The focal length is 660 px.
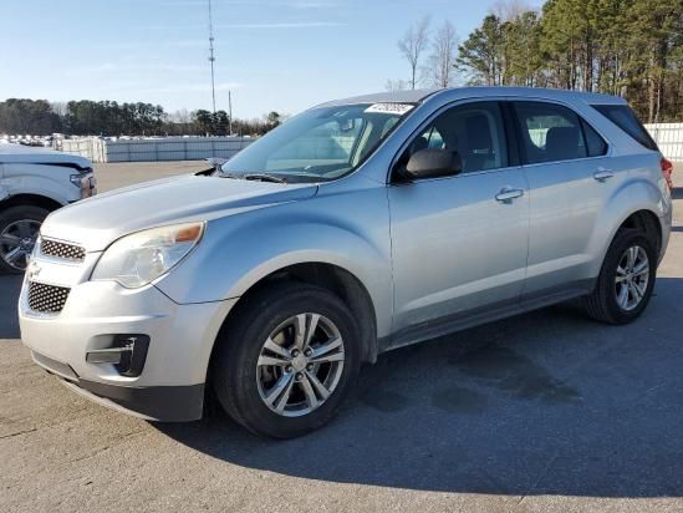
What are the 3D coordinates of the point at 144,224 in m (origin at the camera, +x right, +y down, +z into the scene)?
(-0.96, -0.15, 3.24)

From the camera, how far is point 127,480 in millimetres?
3097

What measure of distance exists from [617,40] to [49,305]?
5159cm

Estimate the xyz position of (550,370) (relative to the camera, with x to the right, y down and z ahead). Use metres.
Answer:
(1.39, 0.76, 4.40)

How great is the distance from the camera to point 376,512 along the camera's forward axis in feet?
9.18

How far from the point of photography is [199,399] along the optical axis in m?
3.17

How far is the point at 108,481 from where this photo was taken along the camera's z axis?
3090 mm

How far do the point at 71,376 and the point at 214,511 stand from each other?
1.02 metres

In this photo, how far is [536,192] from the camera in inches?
176

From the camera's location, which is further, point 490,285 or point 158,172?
point 158,172

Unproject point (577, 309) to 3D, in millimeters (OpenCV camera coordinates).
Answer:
(2033, 455, 5675)

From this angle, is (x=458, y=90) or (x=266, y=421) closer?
(x=266, y=421)

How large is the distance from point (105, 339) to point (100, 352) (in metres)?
0.07

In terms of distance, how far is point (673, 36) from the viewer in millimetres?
45246

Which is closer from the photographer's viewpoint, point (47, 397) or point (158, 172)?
point (47, 397)

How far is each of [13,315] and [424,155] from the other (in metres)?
4.29

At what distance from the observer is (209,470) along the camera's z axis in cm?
318

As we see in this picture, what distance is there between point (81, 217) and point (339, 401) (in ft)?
5.61

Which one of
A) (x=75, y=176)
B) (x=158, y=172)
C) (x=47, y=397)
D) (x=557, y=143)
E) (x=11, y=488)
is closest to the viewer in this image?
(x=11, y=488)

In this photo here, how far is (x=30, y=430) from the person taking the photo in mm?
3627

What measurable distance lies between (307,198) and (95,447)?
66.6 inches

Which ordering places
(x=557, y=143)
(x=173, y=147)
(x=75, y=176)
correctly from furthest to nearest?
(x=173, y=147)
(x=75, y=176)
(x=557, y=143)

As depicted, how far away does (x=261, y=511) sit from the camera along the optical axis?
2.83 metres
